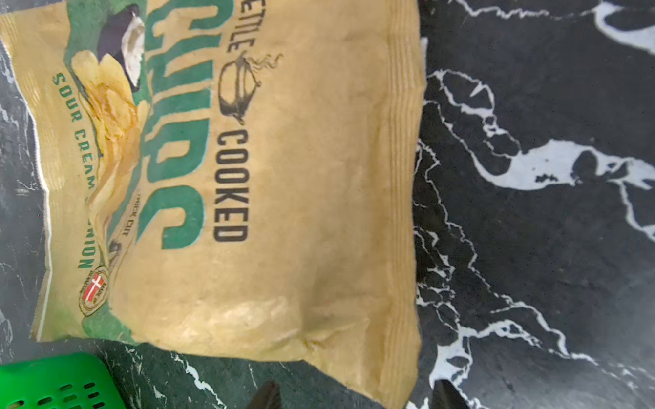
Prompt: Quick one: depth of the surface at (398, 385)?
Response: 11.6 cm

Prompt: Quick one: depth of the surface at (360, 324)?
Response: 11.9 cm

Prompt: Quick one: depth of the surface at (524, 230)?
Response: 11.1 cm

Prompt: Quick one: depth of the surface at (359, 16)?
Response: 12.4 cm

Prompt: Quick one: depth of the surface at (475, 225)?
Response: 12.0 cm

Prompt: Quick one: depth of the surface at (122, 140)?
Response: 22.0 cm

